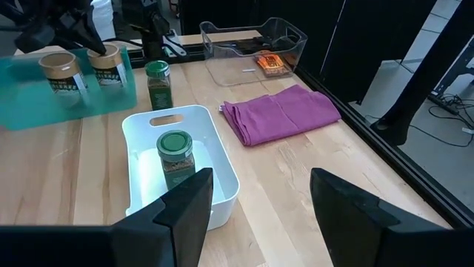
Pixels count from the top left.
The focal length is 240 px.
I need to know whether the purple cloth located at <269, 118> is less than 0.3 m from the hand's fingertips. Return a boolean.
False
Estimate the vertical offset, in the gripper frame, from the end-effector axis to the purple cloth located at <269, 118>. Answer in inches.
3.5 in down.
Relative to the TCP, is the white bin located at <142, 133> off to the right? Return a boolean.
False
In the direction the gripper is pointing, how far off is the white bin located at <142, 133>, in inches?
11.3 in.
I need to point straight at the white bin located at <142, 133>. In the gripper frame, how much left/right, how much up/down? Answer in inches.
6.8 in left, 3.3 in down.
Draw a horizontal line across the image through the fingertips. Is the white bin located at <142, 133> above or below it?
Above.
